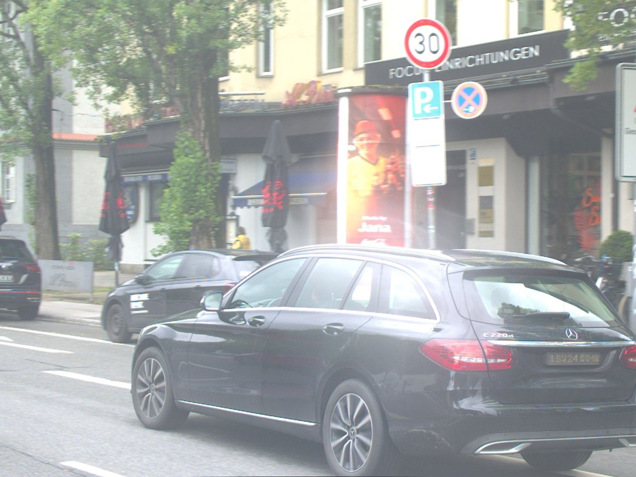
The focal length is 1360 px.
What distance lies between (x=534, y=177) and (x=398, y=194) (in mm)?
7058

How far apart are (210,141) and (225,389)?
1947cm

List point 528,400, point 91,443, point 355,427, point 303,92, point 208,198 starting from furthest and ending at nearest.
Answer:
point 303,92
point 208,198
point 91,443
point 355,427
point 528,400

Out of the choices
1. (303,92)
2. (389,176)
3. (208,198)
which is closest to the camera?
(389,176)

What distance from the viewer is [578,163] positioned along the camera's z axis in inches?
1222

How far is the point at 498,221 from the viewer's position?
30503mm

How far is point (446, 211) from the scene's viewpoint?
33204 millimetres

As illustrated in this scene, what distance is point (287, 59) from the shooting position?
37200 millimetres

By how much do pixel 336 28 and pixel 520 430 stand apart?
30056 mm

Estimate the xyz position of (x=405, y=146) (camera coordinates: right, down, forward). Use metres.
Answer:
(1.55, -1.63, 24.19)

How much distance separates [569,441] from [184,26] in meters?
22.1

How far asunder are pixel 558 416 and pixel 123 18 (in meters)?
20.1

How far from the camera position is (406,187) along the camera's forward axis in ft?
79.4

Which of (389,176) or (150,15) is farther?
(150,15)

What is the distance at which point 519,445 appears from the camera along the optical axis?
24.0 feet

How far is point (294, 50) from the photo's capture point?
37.1m

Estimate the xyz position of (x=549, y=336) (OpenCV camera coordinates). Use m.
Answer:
(1.25, 0.52, 7.36)

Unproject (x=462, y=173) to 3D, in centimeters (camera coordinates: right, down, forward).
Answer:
(359, -161, 3402)

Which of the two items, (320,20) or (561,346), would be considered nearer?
(561,346)

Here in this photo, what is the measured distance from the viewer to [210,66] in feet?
94.2

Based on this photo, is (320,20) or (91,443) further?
(320,20)

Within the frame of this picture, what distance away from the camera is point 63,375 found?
15210 mm

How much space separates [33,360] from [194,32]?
1095cm
